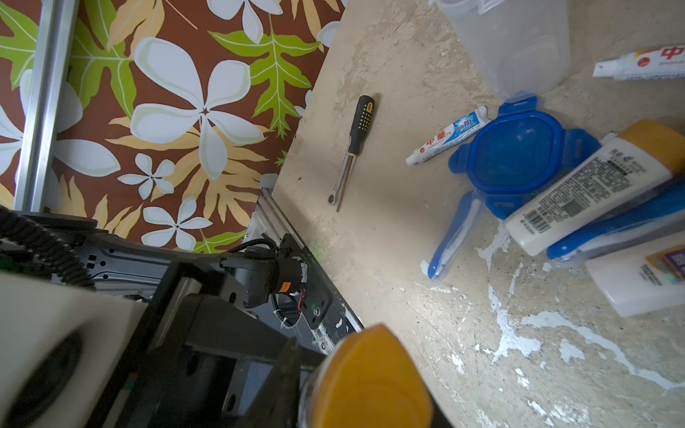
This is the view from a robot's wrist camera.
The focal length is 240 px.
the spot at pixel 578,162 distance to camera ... 211 millimeters.
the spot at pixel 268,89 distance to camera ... 582 millimeters.
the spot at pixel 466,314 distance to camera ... 263 millimeters.
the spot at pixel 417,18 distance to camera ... 381 millimeters.
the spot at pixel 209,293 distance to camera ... 136 millimeters.
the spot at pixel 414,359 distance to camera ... 296 millimeters.
